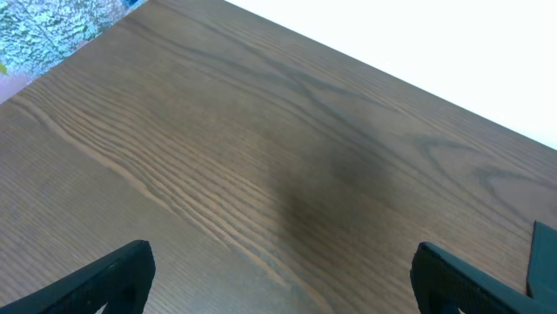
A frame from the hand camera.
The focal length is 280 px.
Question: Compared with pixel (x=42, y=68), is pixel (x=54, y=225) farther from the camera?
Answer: No.

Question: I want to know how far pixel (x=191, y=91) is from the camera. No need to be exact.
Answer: Its depth is about 412 mm.

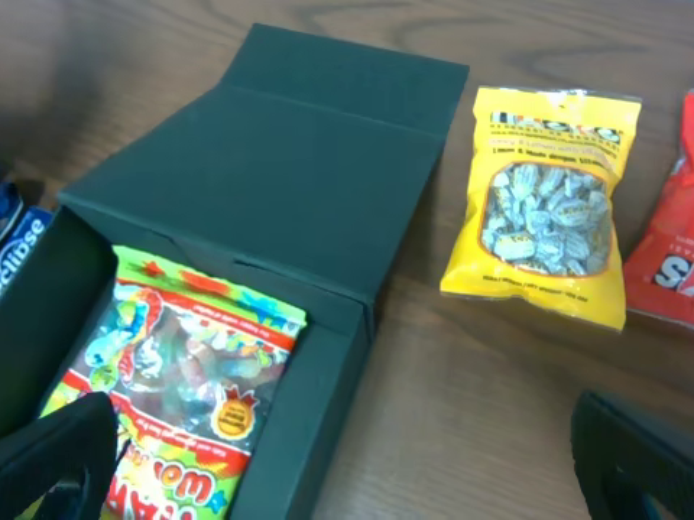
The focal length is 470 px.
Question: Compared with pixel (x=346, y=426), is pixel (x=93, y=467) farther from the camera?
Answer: No.

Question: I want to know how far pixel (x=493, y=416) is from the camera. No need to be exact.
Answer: Its depth is about 286 mm.

